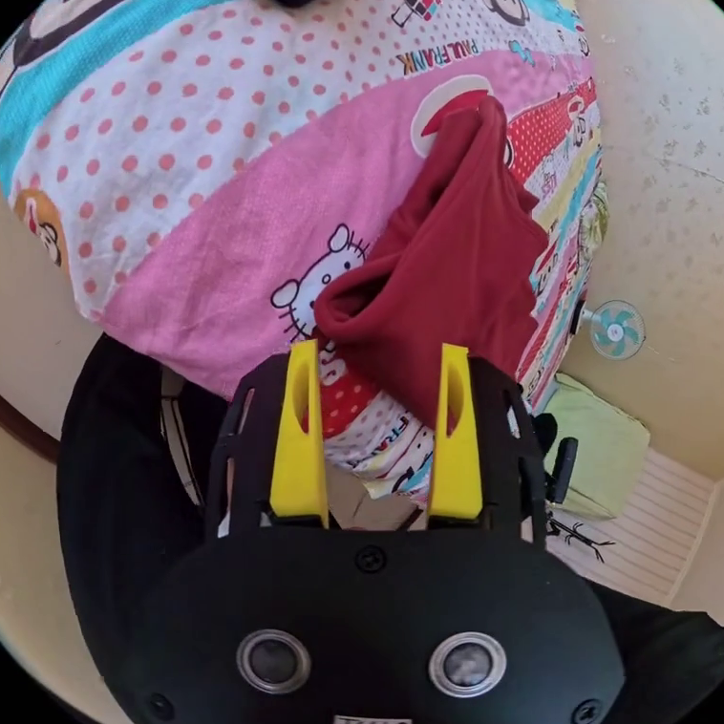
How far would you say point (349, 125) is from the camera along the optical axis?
0.494 feet

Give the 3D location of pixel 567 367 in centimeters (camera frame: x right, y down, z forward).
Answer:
(193.3, 7.0, 209.1)

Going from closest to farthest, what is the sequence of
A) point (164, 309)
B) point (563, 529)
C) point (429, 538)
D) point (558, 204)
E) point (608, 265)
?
point (429, 538) < point (164, 309) < point (558, 204) < point (608, 265) < point (563, 529)

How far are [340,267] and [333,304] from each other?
0.095 ft

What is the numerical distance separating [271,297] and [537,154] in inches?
21.11

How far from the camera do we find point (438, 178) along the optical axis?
7.91 inches

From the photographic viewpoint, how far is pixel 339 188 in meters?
0.170

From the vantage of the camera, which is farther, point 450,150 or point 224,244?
point 450,150

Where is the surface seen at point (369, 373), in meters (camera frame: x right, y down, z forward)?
(0.007, 0.011, 0.250)

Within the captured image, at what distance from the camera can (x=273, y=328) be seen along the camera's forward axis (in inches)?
7.25

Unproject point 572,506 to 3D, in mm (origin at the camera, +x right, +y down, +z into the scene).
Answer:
(1889, 1362, 1795)

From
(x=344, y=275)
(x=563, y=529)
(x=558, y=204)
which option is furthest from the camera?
(x=563, y=529)

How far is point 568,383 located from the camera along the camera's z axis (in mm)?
2099

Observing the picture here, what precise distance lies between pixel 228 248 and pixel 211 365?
3.20 inches

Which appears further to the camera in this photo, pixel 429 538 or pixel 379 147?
pixel 379 147

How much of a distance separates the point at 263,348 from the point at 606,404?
9.662 feet

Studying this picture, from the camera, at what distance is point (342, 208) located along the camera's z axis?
178 mm

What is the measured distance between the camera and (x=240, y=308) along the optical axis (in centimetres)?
16.6

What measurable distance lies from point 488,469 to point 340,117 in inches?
8.83

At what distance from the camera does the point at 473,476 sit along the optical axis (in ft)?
0.224

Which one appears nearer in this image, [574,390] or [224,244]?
[224,244]

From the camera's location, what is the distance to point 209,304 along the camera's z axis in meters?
0.153
